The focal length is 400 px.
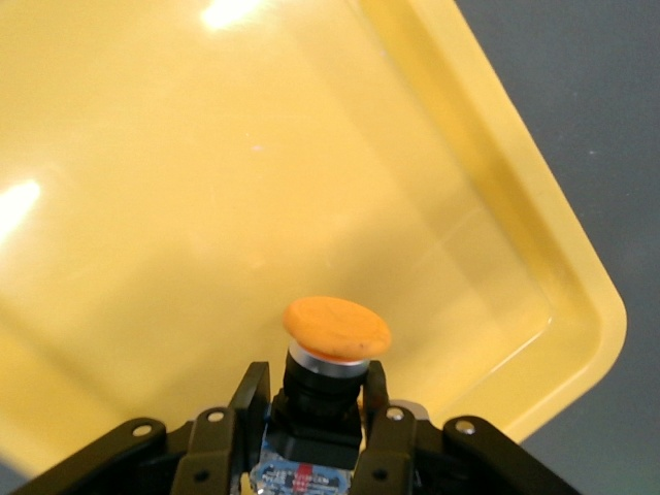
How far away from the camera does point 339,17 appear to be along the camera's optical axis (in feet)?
0.568

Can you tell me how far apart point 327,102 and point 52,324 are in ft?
0.539

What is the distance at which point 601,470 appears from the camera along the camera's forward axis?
0.266m

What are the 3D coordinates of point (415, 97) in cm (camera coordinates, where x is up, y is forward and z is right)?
(7.1, 18.7, 3.9)

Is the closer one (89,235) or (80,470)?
(80,470)

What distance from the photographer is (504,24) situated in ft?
0.602

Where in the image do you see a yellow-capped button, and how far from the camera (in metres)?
[337,329], 0.138 metres

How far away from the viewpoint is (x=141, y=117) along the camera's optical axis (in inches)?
6.69

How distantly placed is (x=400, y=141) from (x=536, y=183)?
0.211 feet

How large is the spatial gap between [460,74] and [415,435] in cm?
13.9

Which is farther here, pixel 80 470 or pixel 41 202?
pixel 41 202

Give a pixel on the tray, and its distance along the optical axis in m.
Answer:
(258,155), 0.182 m

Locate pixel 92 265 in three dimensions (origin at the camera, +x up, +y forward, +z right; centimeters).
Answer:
(-0.8, 18.1, -11.0)

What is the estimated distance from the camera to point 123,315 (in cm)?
18.9

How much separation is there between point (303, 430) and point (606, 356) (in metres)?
0.167

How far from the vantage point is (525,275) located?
0.218 meters

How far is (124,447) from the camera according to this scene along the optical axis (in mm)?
104

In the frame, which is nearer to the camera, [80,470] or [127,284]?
[80,470]

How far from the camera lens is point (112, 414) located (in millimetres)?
199
